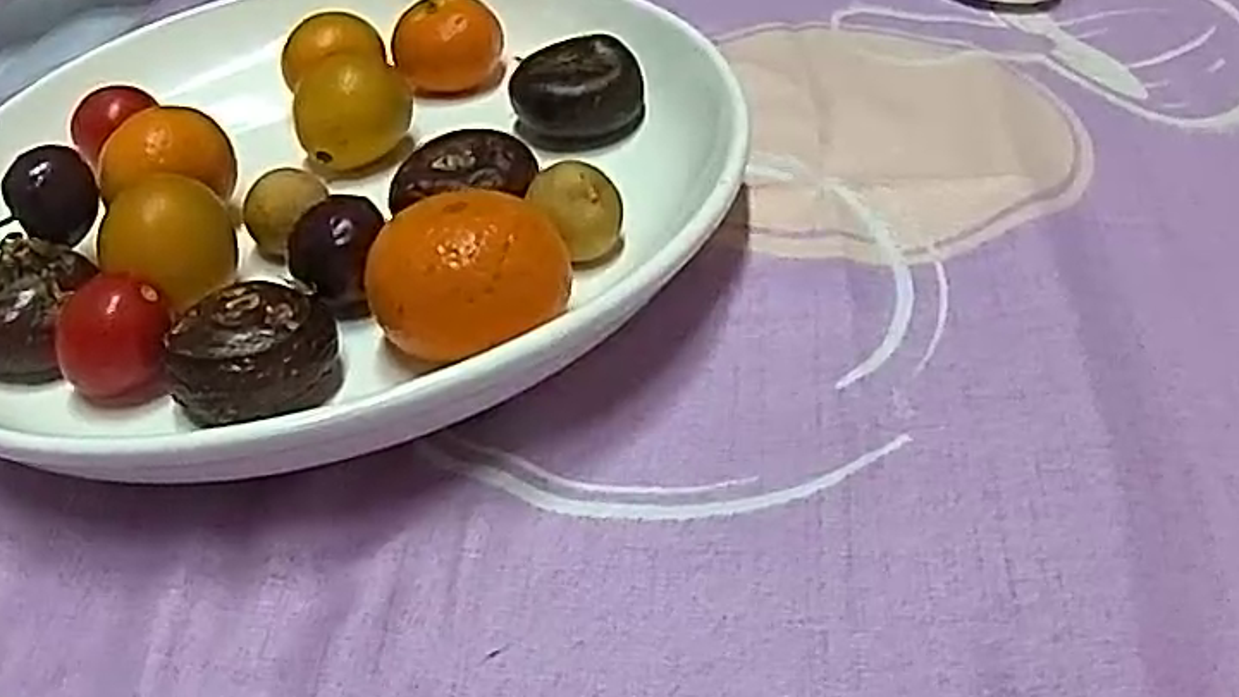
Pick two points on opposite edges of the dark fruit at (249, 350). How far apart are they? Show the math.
True span: about 4.1 cm
Edges: (164, 365), (337, 335)
Apparent span = sqrt((337 - 164)^2 + (365 - 335)^2) = 176 px
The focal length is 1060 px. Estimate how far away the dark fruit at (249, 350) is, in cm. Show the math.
Depth = focal length * true span / apparent span = 1060 * 4.1 / 176 = 24.7 cm
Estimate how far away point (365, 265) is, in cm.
25.4
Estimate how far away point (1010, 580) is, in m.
0.19
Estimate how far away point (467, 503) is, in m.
0.23
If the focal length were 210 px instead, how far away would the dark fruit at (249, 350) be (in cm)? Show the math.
Depth = focal length * true span / apparent span = 210 * 4.1 / 176 = 4.9 cm
